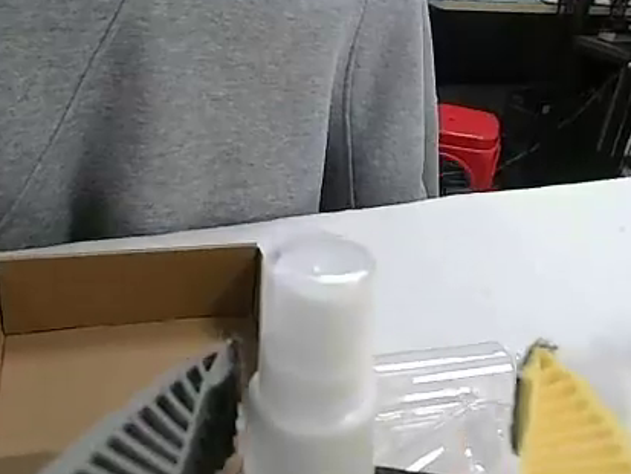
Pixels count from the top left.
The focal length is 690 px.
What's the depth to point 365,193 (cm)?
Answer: 72.8
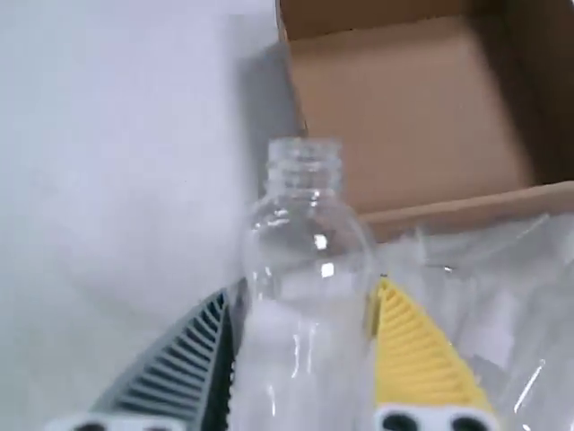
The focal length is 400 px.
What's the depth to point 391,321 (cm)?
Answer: 12.6
